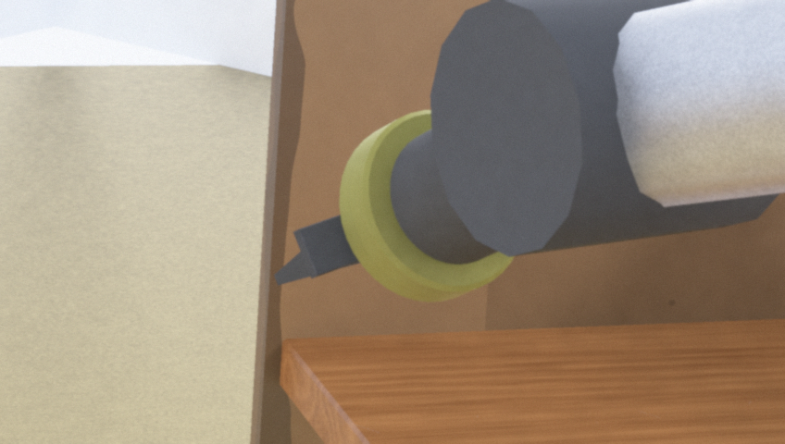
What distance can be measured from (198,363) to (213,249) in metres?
0.55

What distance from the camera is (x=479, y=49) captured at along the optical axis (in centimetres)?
104.1

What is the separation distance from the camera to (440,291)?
1168 millimetres

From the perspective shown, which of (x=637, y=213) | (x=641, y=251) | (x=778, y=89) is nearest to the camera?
(x=778, y=89)

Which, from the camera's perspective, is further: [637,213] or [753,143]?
[637,213]

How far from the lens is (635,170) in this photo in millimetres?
1009

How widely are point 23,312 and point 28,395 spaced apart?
34.8 cm

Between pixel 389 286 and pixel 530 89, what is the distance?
0.610ft

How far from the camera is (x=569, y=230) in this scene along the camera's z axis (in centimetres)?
101.6

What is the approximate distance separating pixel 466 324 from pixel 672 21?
0.60 metres

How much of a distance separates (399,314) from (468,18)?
533 millimetres

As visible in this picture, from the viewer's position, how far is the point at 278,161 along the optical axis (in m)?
1.51

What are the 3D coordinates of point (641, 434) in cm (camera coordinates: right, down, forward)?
(13.4, 11.4, 143.5)

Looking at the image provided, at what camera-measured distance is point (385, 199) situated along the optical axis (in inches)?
45.69

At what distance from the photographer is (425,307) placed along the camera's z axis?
1564 mm

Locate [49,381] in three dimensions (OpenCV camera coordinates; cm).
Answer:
(-47.7, 22.2, 371.3)

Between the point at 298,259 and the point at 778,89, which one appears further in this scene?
the point at 298,259

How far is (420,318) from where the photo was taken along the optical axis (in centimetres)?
156.5

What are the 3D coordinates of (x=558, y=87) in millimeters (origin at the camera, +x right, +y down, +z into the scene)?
(62, -50, 1001)

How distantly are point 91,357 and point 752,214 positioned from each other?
9.223 ft

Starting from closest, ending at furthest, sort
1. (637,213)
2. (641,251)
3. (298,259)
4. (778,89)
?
1. (778,89)
2. (637,213)
3. (298,259)
4. (641,251)

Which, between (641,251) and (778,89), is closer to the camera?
(778,89)

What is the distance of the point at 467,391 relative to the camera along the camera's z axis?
4.854 feet
